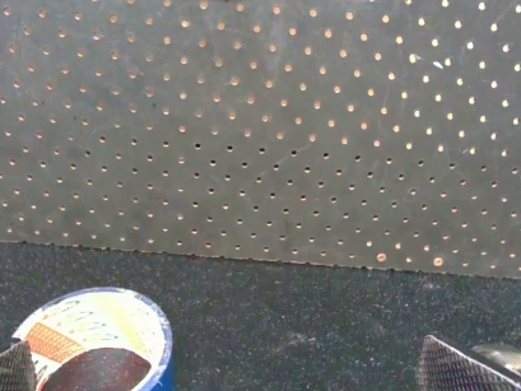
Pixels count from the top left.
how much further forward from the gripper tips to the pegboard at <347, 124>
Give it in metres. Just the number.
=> 0.25
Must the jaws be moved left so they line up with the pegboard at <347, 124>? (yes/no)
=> no
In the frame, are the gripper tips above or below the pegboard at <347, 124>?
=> below
